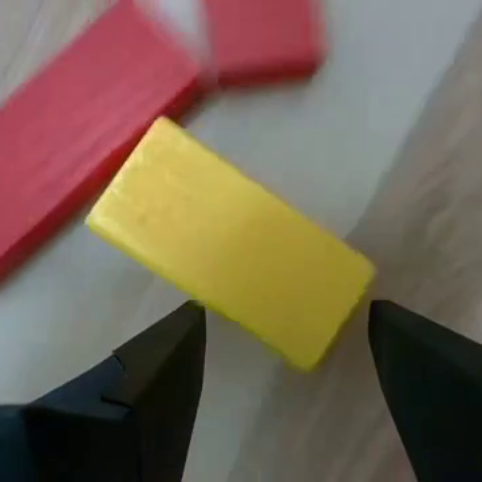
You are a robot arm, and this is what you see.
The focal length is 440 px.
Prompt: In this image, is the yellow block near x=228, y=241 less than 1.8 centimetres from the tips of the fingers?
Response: no

